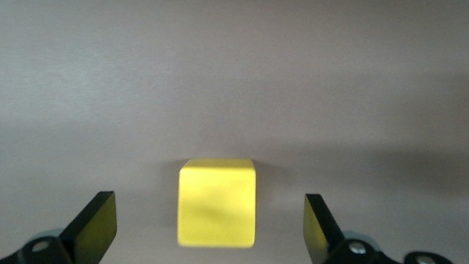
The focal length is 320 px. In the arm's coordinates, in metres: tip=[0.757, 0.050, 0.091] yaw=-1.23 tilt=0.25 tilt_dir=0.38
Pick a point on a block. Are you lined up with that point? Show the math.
Block: pixel (216, 217)
Going straight down, the gripper lands at: (217, 187)
Offset right in the image ≈ 0.000 m
Offset up in the image ≈ -0.018 m
Image right, in the arm's axes = (cos(yaw), sin(yaw)) = (cos(-1.23), sin(-1.23)) = (0.334, -0.942)
Image up, in the arm's axes = (-sin(yaw), cos(yaw)) = (0.942, 0.334)
Move = offset right × image right + offset up × image up = 0.000 × (0.334, -0.942) + (-0.018) × (0.942, 0.334) = (-0.017, -0.006) m
New position = tip + move = (0.757, 0.050) + (-0.017, -0.006) = (0.740, 0.044) m
Length of the move = √((-0.017)² + (-0.006)²) = 0.018 m
Lined up (within 0.02 m)? 0.018 < 0.02, so yes
